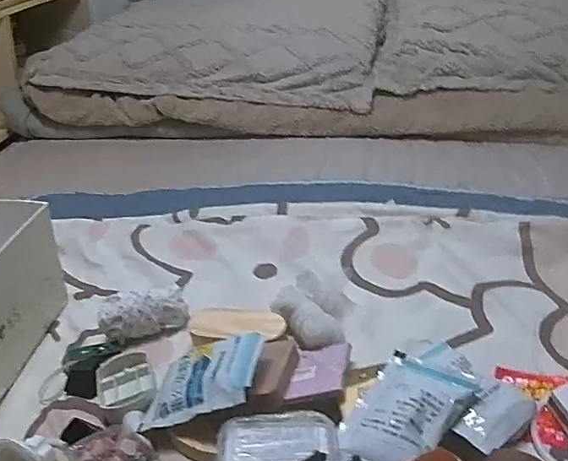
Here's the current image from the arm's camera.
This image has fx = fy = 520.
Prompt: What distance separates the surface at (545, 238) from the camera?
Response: The depth is 0.49 m.

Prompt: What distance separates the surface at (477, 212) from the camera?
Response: The depth is 0.54 m.

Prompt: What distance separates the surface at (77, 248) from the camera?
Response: The depth is 0.59 m.

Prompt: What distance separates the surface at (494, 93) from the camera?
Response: The depth is 0.83 m.

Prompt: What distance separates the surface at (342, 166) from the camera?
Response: The depth is 0.77 m.

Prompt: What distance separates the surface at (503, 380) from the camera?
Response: The depth is 0.36 m.

